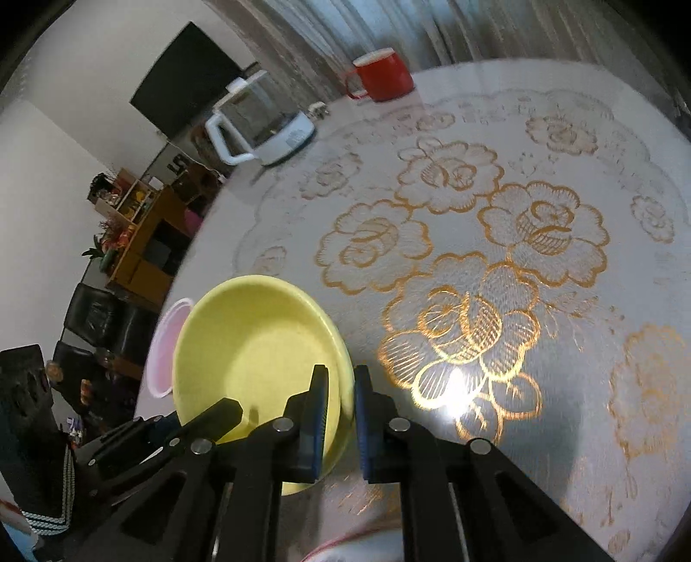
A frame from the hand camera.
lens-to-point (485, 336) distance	0.151 metres
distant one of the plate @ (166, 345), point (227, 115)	point (227, 115)
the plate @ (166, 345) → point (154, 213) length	2.641 metres
